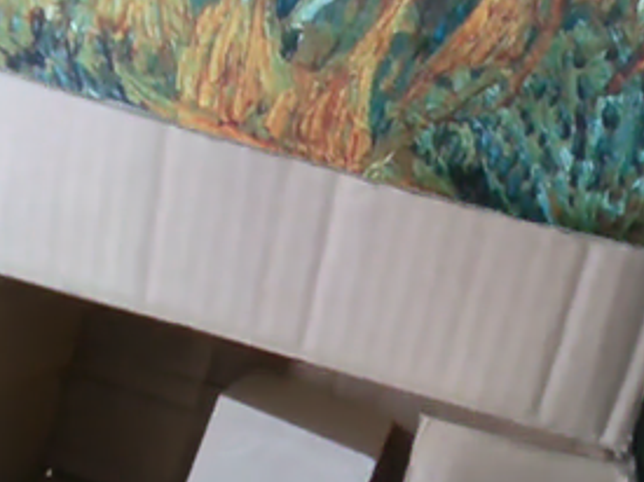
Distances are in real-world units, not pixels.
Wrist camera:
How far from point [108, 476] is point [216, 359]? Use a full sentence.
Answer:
The distance separating point [216, 359] and point [108, 476] is roughly 65 mm.
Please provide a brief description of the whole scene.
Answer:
A pale cardboard flap crosses the view diagonally, with the dark interior of a cardboard container below it. Smaller pale, box-shaped objects are visible at the bottom. Above the flap is a painterly image in orange, green and blue.
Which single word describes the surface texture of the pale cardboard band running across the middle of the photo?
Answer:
Ridged
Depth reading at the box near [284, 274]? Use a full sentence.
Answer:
In camera coordinates, the box near [284, 274] has a depth of 270 mm.
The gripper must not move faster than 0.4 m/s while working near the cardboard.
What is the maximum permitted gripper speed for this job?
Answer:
0.4 m/s
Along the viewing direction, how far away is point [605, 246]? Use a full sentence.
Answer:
Measured from the camera, point [605, 246] is 250 mm away.
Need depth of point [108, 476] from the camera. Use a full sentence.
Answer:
As far as I can tell, point [108, 476] is 429 mm from the camera.
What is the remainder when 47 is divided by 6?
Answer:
The remainder is 5
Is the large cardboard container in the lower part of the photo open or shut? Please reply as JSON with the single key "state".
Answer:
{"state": "open"}
